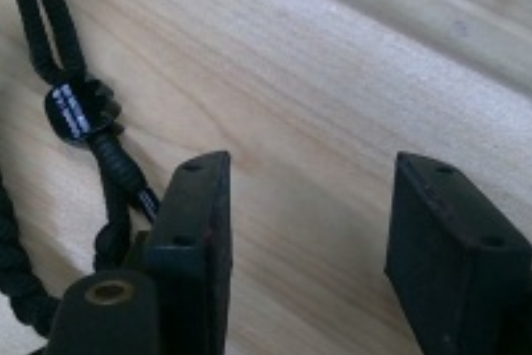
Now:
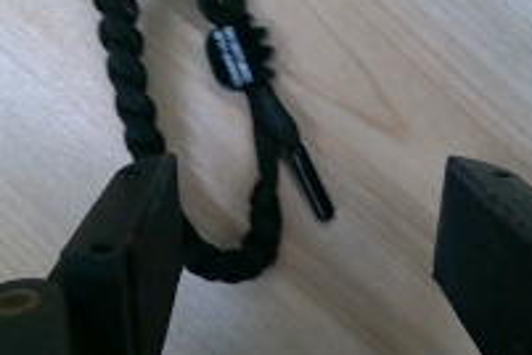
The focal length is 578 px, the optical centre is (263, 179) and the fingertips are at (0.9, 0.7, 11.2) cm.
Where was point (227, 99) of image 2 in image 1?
[78, 159]
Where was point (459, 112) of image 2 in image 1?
[302, 137]
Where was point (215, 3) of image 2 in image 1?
[54, 67]
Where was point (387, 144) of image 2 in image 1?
[238, 179]
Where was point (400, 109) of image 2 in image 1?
[246, 143]
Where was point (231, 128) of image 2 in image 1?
[85, 187]
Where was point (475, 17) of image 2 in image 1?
[300, 47]
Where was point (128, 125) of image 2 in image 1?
out of view
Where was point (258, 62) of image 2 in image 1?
[96, 113]
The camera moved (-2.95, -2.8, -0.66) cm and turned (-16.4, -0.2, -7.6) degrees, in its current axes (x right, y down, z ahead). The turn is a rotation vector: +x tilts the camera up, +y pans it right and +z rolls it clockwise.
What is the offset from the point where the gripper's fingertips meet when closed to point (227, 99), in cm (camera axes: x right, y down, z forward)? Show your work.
Match in image 1: (78, 159)
Lens distortion: small
Corrected for the turn = (78, 159) rotated by (16.4, 0.2, 7.6) degrees = (85, -39)
Disparity in x = 85 - 227 = -142 px
Pixels from centre = 85 - 263 = -178 px
Depth = (focal length · move right - pixels from centre · move ahead) / disparity = (578 · (-2.95) - (-178) · (-0.66)) / (-142) = (-1705.1 - 117.48) / (-142) = -1822.58 / (-142) = 12.8 cm
Right of the camera = (x - centre x) · depth / focal length = (227 - 263) · 12.8 / 578 = -0.8 cm
Down from the camera = (y - centre y) · depth / focal length = (99 - 179) · 12.8 / 578 = -1.8 cm
From the fingertips = (right, down, depth) - fingertips = (-0.8, -1.8, 12.8) - (0.9, 0.7, 11.2) = (-1.7, -2.5, 1.6) cm
Between the fingers? no
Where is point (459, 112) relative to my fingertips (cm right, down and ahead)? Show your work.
Match in image 1: (302, 137)
Lens distortion: small
Corrected for the turn = (302, 137) rotated by (16.4, 0.2, 7.6) degrees = (324, -31)
Disparity in y = -31 - 112 = -143 px
Pixels from centre = -31 - 179 = -210 px
Depth = (focal length · move down - pixels from centre · move ahead) / disparity = (578 · (-2.8) - (-210) · (-0.66)) / (-143) = (-1618.4 - 138.6) / (-143) = -1757 / (-143) = 12.3 cm
Right of the camera = (x - centre x) · depth / focal length = (459 - 263) · 12.3 / 578 = 4.2 cm
Down from the camera = (y - centre y) · depth / focal length = (112 - 179) · 12.3 / 578 = -1.4 cm
From the fingertips = (right, down, depth) - fingertips = (4.2, -1.4, 12.3) - (0.9, 0.7, 11.2) = (3.3, -2.1, 1.1) cm
Between the fingers? no
